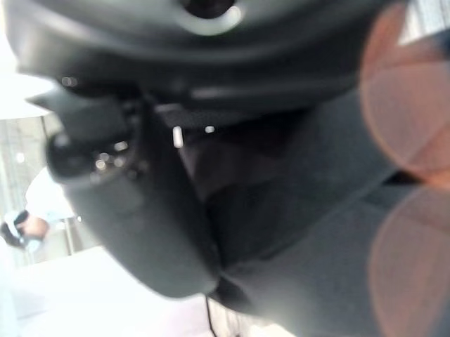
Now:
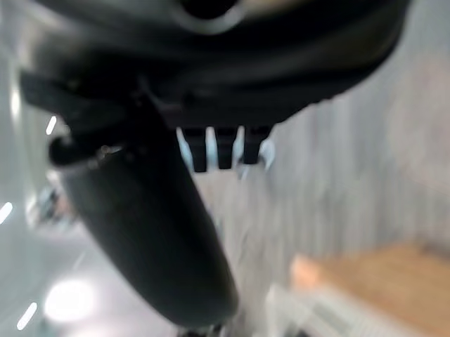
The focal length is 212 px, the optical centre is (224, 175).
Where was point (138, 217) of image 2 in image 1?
on the gripper
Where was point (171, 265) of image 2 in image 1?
on the gripper
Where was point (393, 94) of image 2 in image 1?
hidden
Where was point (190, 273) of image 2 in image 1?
on the gripper
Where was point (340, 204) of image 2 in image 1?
hidden
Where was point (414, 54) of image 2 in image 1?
hidden
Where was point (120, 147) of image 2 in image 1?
on the gripper
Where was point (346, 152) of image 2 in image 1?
hidden
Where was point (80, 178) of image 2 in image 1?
on the gripper
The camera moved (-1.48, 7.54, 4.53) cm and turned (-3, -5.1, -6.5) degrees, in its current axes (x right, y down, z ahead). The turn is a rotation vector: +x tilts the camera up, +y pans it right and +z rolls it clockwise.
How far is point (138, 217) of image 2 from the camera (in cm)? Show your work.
Same point in image 1: it moves with the camera, so can't triangulate
Estimated depth ~ 6.8 cm
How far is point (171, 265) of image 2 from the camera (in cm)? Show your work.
Same point in image 1: it moves with the camera, so can't triangulate
Estimated depth ~ 8.2 cm
